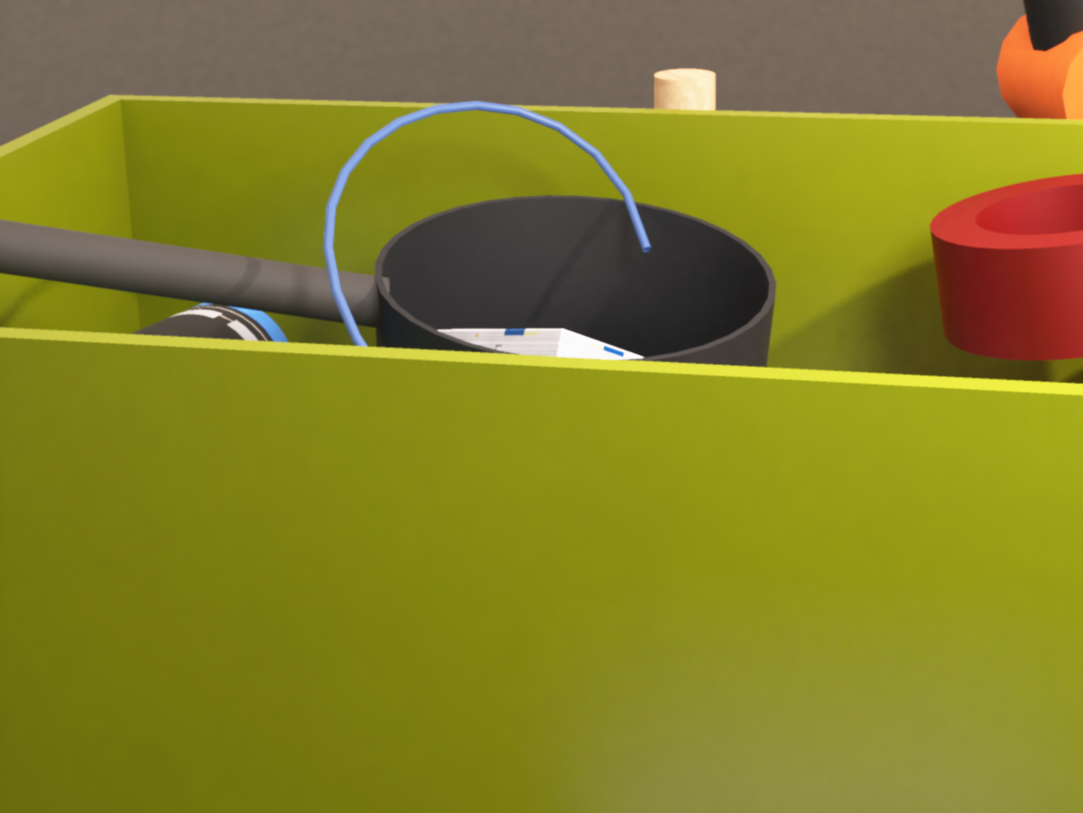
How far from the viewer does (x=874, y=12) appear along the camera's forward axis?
2687mm

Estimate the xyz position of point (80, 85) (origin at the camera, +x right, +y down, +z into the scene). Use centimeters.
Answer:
(-47.9, -33.4, 237.4)

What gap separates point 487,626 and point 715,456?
101 mm

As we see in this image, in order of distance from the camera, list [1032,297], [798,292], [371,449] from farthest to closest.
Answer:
1. [798,292]
2. [1032,297]
3. [371,449]

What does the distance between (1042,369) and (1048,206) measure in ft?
0.346

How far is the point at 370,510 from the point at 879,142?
0.411m

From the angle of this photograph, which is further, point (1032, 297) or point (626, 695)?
point (1032, 297)

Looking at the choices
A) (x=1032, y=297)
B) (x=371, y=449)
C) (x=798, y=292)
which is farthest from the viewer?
(x=798, y=292)

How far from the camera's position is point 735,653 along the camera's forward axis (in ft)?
2.429

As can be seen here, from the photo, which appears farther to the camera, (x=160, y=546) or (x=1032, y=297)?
(x=1032, y=297)

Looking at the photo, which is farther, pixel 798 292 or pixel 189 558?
pixel 798 292

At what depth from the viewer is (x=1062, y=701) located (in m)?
0.718

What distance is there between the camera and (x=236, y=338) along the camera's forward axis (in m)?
1.057

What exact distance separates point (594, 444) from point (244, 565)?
133mm

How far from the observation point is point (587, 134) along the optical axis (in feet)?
3.617

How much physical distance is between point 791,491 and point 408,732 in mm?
163

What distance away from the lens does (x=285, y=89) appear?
232.4cm

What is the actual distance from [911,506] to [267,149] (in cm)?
52.9

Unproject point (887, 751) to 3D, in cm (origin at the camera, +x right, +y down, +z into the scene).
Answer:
(11.2, 11.1, 73.8)

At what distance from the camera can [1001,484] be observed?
700 millimetres

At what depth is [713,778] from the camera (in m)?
0.757

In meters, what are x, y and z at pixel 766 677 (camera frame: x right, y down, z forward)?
(0.073, 0.088, 0.740)

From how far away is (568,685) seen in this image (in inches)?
29.88
